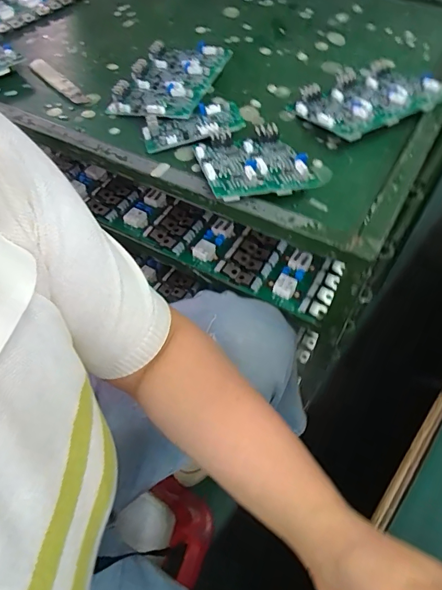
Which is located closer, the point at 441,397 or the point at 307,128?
the point at 441,397

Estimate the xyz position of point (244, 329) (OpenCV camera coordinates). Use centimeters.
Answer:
(2.3, 3.4, 41.2)

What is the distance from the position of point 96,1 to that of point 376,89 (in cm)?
46.6

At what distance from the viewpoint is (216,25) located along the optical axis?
0.593 metres

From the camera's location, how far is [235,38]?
0.573m

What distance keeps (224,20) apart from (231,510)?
3.565 feet

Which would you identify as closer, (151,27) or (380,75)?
(380,75)

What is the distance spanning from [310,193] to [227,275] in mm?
130

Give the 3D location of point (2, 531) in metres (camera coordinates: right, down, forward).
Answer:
(-0.114, 0.123, 0.214)

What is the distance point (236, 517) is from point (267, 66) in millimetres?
1044

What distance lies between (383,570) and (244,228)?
36.9cm

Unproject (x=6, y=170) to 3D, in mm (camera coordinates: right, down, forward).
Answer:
(-106, -62, 204)

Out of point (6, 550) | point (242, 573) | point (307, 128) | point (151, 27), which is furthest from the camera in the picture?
point (242, 573)

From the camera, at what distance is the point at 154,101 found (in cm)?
47.3

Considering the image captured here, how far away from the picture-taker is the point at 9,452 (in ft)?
0.706

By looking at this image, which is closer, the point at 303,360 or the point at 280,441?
the point at 280,441

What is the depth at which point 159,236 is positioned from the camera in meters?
0.507

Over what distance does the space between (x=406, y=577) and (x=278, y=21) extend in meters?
0.676

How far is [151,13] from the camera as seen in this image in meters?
0.623

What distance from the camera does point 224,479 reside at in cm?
32.2

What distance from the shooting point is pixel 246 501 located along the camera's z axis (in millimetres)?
313

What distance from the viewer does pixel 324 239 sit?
1.154ft

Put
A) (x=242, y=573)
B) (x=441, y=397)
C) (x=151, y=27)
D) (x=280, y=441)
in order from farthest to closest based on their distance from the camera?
(x=242, y=573) → (x=151, y=27) → (x=441, y=397) → (x=280, y=441)
